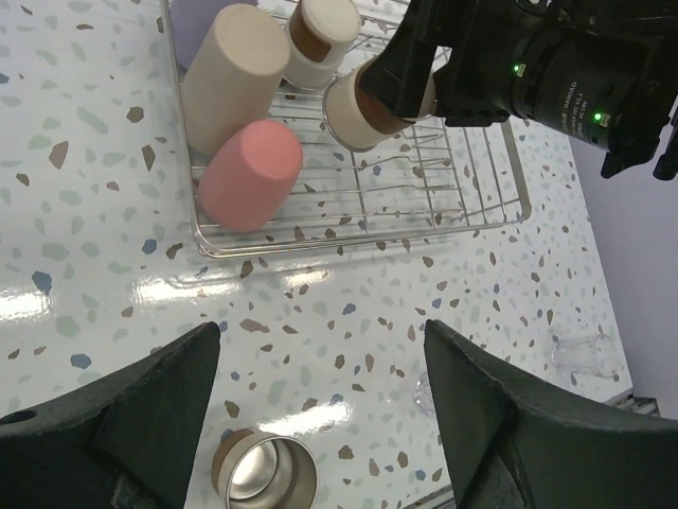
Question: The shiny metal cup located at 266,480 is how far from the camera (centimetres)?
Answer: 39.6 cm

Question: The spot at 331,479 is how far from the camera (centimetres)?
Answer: 43.5 cm

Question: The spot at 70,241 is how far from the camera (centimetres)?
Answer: 36.1 cm

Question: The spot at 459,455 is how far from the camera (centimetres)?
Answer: 10.8 cm

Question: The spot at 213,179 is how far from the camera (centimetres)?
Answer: 35.8 cm

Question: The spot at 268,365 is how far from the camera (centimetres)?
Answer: 42.6 cm

